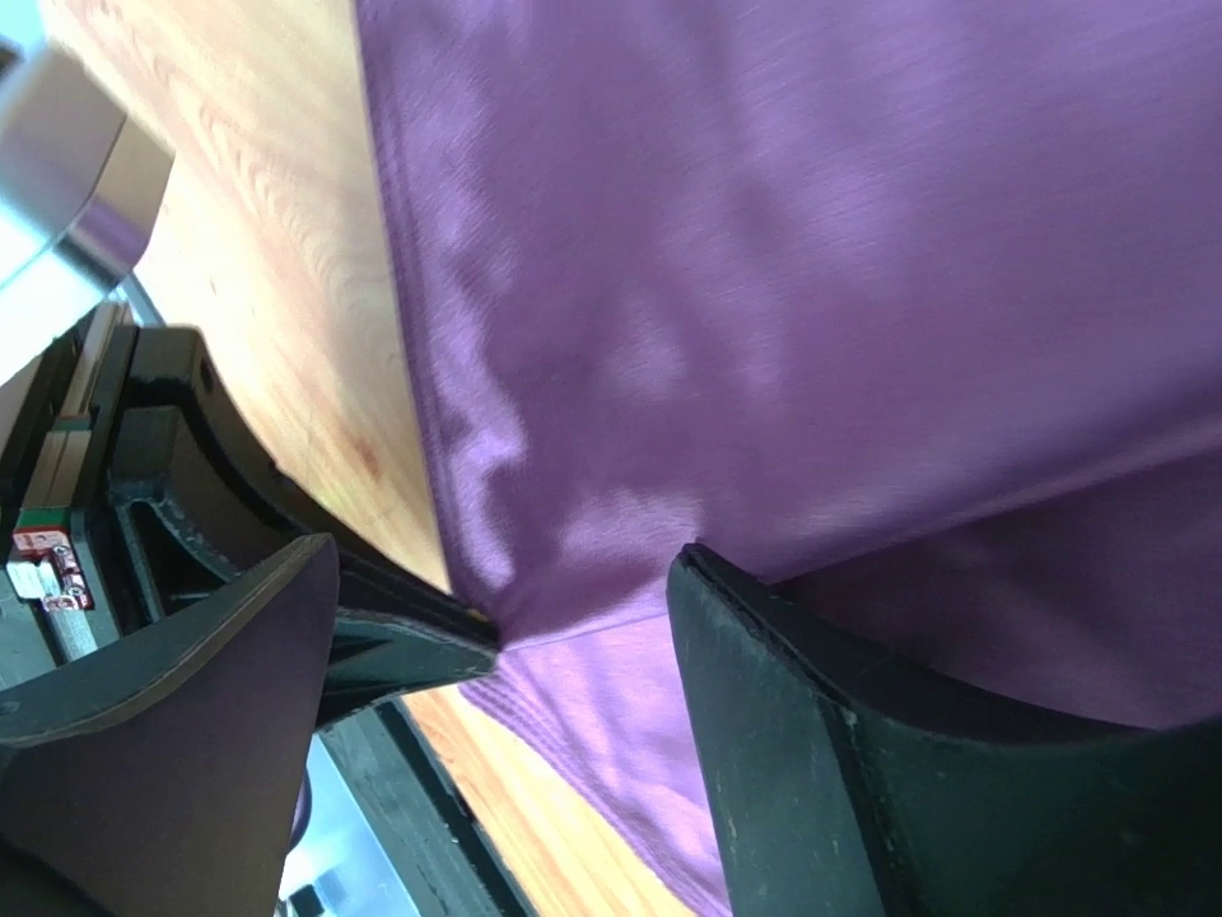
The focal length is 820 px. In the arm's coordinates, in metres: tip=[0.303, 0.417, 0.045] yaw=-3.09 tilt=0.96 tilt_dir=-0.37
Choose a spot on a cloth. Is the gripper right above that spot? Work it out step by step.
Cloth: pixel (868, 265)
Where the gripper would land: (621, 496)
Error right in the image ≈ 0.043 m
Error up in the image ≈ 0.058 m
Image right, in the arm's axes = (cos(yaw), sin(yaw)) = (cos(-3.09), sin(-3.09)) = (-0.999, -0.052)
Image up, in the arm's axes = (-sin(yaw), cos(yaw)) = (0.052, -0.999)
Move = error right × image right + error up × image up = 0.043 × (-0.999, -0.052) + 0.058 × (0.052, -0.999) = (-0.040, -0.060) m
New position = tip + move = (0.303, 0.417) + (-0.040, -0.060) = (0.263, 0.357) m
Distance to move = √((-0.040)² + (-0.060)²) = 0.072 m
Lined up (within 0.02 m)? 0.072 ≥ 0.02, so no
